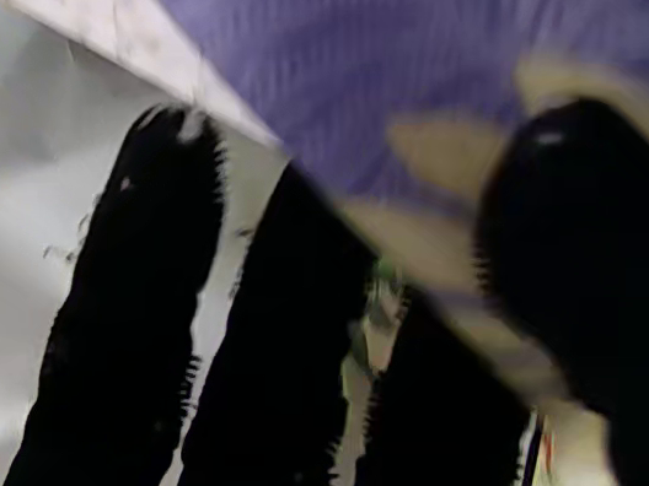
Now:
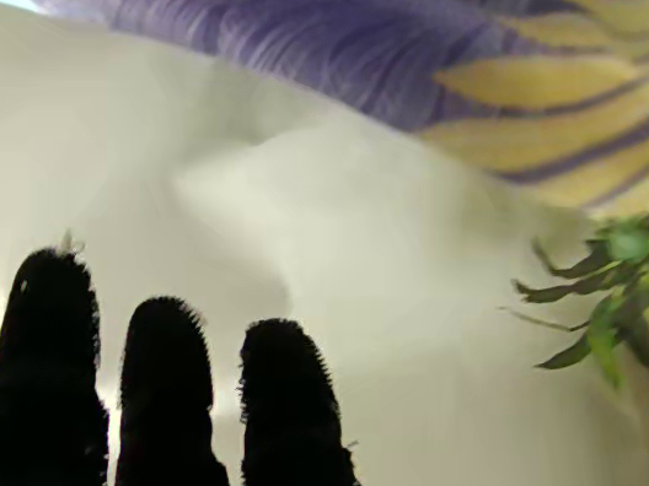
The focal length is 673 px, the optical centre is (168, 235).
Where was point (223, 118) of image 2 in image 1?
[14, 135]
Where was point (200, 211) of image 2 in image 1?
out of view
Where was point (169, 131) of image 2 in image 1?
out of view
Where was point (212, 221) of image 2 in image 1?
[0, 240]
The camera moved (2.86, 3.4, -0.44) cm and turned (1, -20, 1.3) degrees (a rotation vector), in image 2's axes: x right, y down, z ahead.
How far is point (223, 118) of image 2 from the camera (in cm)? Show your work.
In image 1: (14, 135)
Lens distortion: small
Without the rotation = (14, 135) rotated by (-1, 20, -1.3) degrees = (250, 150)
Parallax in y = 150 - 118 = 32 px
Pixels from centre = 150 - 235 = -85 px
Depth = (focal length * move down - pixels from centre * move ahead) / parallax = (673 * 3.4 - (-85) * (-0.44)) / 32 = (2288.2 - 37.4) / 32 = 2250.8 / 32 = 70.3 cm
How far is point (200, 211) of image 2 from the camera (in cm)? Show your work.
In image 1: out of view, so can't triangulate
Estimated depth: about 71.0 cm
